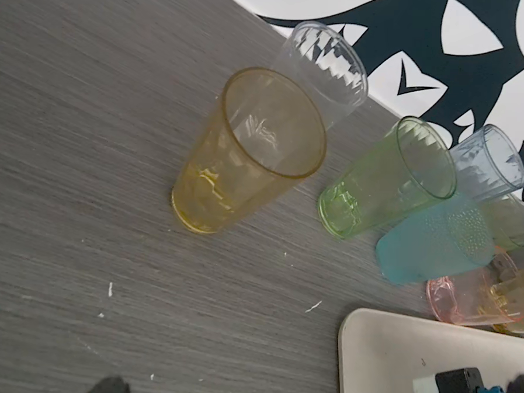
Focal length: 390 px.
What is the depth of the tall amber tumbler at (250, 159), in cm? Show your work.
Real span ≈ 7.5 cm
Opposite edges: (201, 134), (296, 183)
Span in pixels = sqrt((296 - 201)^2 + (183 - 134)^2) = 107 px
Distance = focal length * real span / span in pixels = 390 * 7.5 / 107 = 27.3 cm
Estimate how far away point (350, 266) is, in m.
0.446
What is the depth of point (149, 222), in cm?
32.9
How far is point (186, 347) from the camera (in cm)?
30.6
